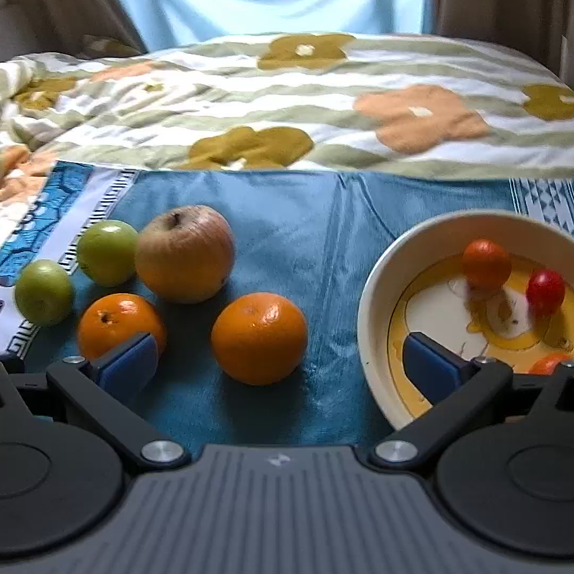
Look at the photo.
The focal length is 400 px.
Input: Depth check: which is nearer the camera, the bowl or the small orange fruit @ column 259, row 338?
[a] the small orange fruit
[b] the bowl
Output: [a] the small orange fruit
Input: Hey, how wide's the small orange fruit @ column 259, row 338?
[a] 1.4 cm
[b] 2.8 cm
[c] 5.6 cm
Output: [c] 5.6 cm
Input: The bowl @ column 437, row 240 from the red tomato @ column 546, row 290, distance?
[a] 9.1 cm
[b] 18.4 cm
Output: [a] 9.1 cm
